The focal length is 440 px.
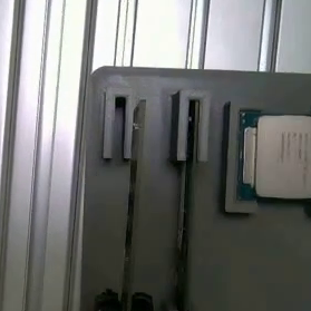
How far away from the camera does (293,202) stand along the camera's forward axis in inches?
9.76

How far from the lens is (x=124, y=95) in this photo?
0.21 m

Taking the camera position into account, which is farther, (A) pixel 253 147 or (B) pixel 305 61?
(B) pixel 305 61

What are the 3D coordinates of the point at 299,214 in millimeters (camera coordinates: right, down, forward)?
(76, 32, 248)

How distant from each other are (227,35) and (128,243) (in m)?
0.13

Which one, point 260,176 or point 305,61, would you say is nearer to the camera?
point 260,176

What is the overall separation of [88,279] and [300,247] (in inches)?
4.56

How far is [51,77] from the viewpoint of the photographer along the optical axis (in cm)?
24.0

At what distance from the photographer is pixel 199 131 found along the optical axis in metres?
0.22

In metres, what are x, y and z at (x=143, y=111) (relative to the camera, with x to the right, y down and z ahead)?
(-0.007, -0.022, 0.229)

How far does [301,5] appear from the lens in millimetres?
259

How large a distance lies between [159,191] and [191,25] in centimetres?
9.3

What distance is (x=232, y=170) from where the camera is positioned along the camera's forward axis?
234 mm

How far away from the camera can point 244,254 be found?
244 mm

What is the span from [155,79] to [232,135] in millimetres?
50

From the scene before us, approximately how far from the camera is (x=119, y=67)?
240 mm

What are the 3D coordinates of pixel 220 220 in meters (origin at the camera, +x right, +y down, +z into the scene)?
(0.034, 0.035, 0.242)

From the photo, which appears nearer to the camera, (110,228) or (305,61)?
(110,228)

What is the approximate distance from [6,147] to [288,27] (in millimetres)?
169

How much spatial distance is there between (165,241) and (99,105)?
0.266 feet

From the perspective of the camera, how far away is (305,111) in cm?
24.8
